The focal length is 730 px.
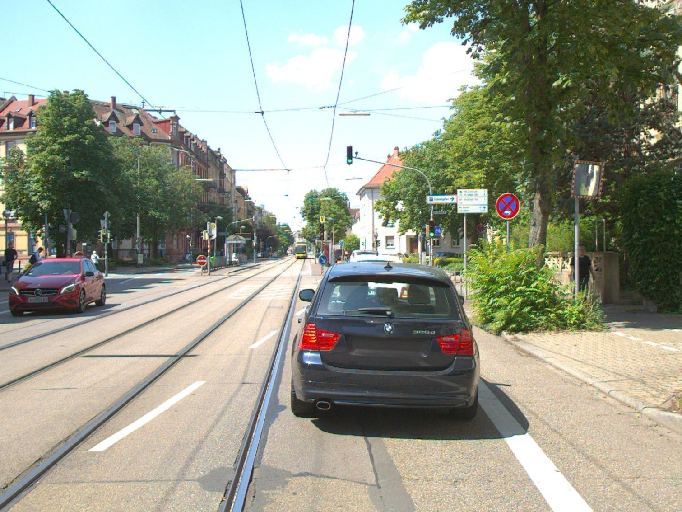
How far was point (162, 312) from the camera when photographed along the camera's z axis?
19.2 metres

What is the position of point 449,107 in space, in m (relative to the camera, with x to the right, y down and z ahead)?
(6.95, -9.04, 46.27)

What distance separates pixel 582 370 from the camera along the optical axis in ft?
32.8

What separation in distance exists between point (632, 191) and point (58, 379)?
13.7 m

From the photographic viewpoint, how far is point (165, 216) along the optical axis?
73.0m

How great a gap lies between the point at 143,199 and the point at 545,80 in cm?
5658

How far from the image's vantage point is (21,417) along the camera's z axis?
6.93 m

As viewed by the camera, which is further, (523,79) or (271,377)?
(523,79)

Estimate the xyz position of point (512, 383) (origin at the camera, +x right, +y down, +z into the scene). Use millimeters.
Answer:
(2136, 1517, 9054)

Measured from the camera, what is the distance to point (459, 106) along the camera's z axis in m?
43.7

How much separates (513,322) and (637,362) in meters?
4.37

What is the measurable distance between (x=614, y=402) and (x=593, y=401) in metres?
0.27

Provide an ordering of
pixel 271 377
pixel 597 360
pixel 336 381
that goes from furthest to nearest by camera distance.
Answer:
pixel 597 360 → pixel 271 377 → pixel 336 381

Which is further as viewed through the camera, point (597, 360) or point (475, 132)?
point (475, 132)

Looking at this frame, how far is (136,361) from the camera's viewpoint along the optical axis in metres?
10.5

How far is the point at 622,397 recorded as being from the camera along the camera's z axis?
819cm

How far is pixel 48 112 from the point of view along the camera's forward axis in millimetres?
56891

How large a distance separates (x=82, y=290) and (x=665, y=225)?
48.9ft

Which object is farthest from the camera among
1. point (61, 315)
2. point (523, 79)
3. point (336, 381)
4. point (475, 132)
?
point (475, 132)

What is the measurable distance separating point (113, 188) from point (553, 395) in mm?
58081

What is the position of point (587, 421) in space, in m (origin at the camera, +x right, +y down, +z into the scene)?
(2.39, 1.52, 7.00)

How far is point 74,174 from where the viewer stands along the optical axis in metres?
54.6

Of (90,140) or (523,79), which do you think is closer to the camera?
(523,79)
